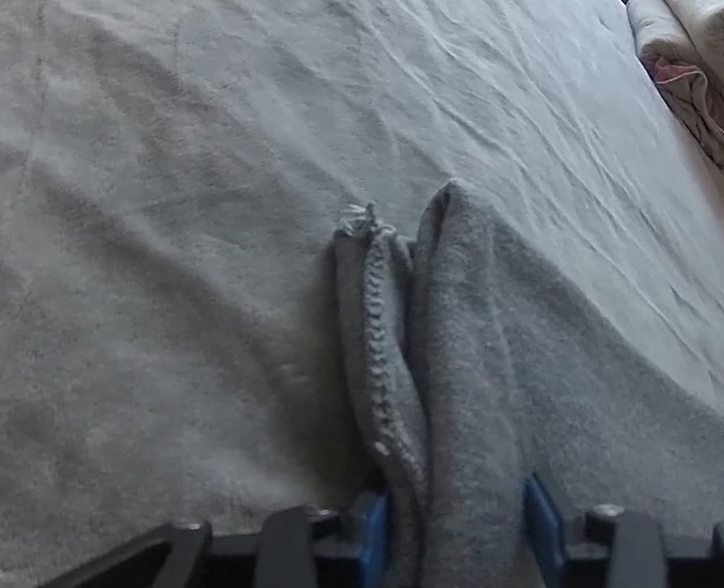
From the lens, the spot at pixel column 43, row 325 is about 11.1 cm away.
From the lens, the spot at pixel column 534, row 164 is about 32.4 cm away.
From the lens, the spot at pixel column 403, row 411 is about 13.8 cm away.
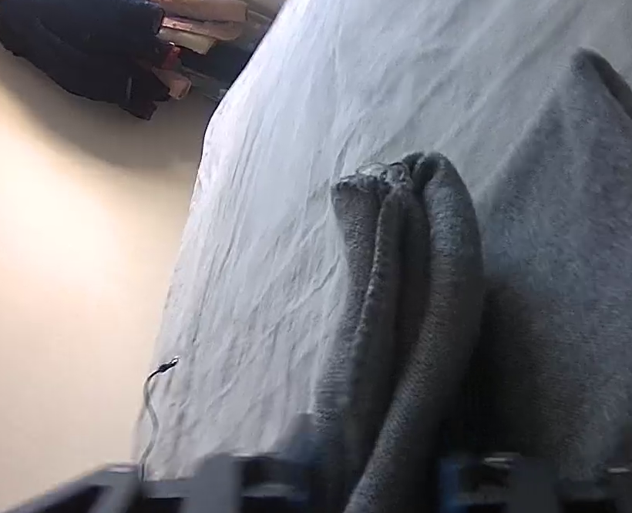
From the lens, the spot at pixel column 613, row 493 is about 7.2 cm away.
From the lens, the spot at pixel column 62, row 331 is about 183.8 cm away.
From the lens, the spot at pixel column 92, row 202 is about 217.7 cm away.
